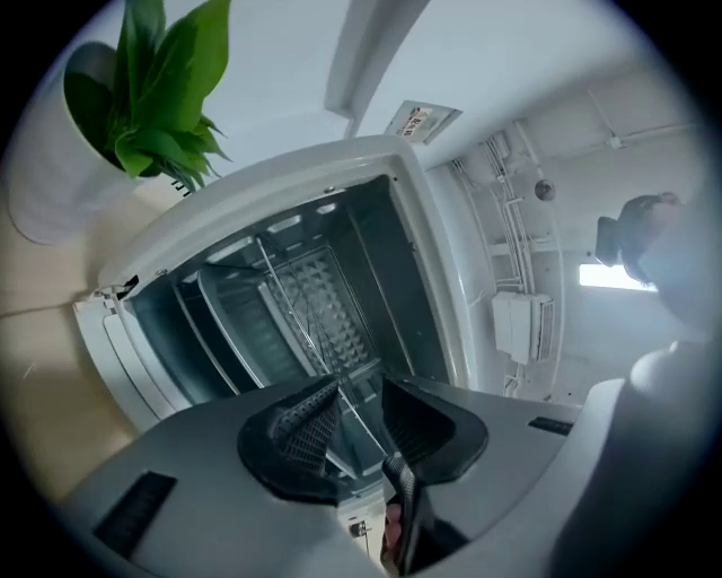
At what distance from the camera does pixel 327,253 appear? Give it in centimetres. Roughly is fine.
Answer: about 34 centimetres
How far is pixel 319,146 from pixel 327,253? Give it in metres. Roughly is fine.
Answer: about 0.26 metres
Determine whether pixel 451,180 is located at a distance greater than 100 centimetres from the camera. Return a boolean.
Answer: true
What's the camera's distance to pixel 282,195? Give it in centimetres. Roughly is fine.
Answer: about 9 centimetres
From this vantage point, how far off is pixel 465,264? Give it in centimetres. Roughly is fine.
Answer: about 191 centimetres
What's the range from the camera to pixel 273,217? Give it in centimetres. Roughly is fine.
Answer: about 10 centimetres
